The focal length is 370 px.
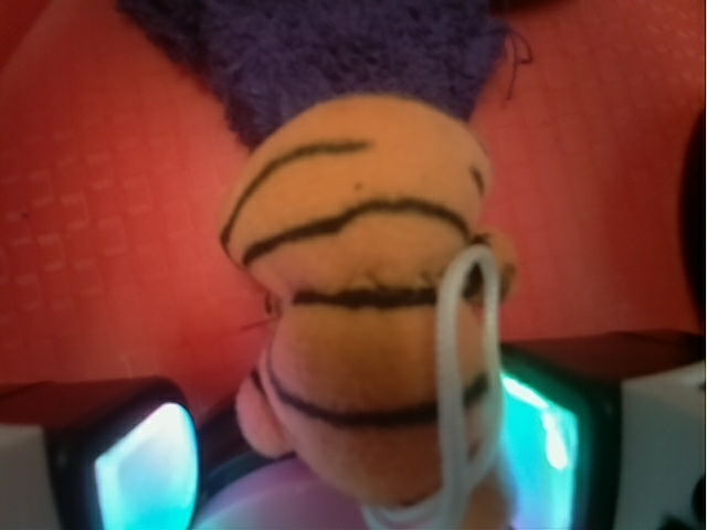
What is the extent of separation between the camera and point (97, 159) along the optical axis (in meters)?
0.084

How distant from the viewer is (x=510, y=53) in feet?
0.285

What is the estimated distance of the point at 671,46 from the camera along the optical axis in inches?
3.48

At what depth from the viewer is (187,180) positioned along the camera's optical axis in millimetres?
85

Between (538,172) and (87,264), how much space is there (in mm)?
111

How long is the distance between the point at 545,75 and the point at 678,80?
0.143 ft

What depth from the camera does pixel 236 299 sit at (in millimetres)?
85

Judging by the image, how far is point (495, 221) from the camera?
0.284 ft

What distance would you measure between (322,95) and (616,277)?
0.084 m

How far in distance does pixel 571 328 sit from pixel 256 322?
0.077 metres

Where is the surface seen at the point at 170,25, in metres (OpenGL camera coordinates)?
(-0.035, 0.052, -0.073)

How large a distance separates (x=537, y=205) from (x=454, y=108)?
0.033 meters

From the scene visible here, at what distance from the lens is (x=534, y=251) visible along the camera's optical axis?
0.087 m

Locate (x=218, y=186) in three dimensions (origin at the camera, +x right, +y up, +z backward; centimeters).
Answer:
(-2.8, 2.0, -8.5)

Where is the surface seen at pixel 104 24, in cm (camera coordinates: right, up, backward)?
(-5.9, 6.2, -8.5)

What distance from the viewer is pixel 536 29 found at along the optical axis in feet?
0.287

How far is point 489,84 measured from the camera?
0.284 feet
